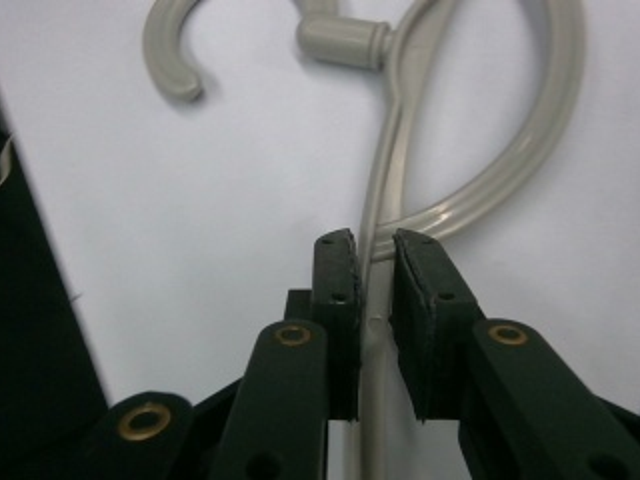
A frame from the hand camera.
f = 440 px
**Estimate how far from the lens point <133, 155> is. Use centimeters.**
Around 13.1 centimetres.

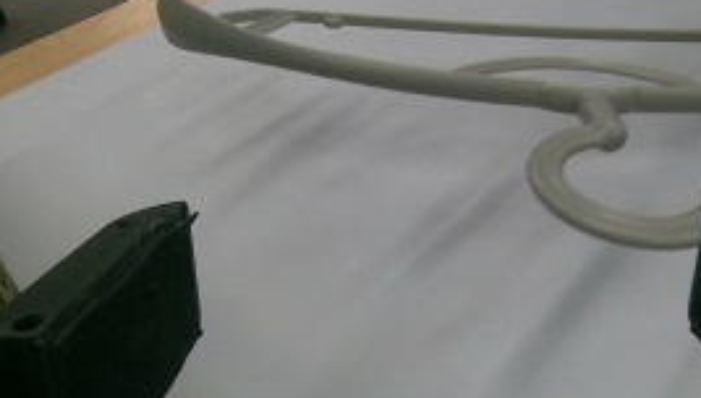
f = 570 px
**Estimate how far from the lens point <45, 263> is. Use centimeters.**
Around 29.4 centimetres.

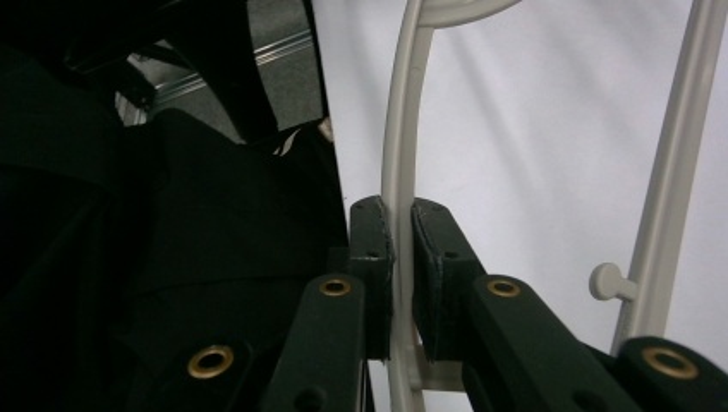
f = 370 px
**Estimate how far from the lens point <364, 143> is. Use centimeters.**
Around 25.6 centimetres.

